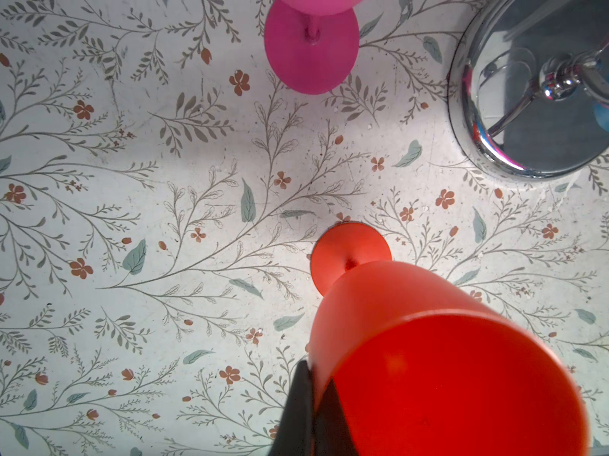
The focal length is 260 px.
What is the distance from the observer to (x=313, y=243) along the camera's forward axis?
230 millimetres

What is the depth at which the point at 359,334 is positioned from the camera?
0.070 metres

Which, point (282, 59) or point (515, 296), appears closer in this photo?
point (282, 59)

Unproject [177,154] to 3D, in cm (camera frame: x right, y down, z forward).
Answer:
(-10.5, -5.7, 21.5)

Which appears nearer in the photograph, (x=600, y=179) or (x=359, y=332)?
(x=359, y=332)

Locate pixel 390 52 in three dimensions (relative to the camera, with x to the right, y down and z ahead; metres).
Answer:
(0.069, -0.131, 0.202)

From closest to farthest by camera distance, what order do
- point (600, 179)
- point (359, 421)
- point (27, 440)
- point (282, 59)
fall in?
point (359, 421), point (282, 59), point (600, 179), point (27, 440)

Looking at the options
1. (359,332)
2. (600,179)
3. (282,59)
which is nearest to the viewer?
(359,332)

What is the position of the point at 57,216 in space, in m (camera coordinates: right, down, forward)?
(-0.210, -0.009, 0.223)

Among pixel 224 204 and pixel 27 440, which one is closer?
pixel 224 204

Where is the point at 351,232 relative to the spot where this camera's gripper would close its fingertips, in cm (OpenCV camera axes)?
(3.9, -4.7, 13.0)

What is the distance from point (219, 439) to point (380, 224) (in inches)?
10.27

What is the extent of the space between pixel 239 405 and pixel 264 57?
299 millimetres

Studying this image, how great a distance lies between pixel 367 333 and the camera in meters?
0.068

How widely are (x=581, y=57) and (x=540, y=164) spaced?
69mm

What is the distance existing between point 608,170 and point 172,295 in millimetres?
404

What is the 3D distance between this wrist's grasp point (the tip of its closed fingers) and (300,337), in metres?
0.158

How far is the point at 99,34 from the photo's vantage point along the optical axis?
0.199 meters

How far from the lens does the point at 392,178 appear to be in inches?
8.66

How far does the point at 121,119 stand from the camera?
21.0cm

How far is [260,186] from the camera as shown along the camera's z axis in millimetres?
220

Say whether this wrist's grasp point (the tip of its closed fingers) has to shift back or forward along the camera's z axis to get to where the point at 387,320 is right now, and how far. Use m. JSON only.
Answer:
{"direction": "back", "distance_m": 0.027}

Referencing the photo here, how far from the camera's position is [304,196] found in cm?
22.2

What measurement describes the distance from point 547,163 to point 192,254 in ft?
1.004

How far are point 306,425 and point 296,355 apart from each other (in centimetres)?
19.7

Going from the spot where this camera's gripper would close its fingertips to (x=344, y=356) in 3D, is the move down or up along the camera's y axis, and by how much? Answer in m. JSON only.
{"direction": "up", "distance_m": 0.018}

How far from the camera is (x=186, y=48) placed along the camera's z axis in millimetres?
201
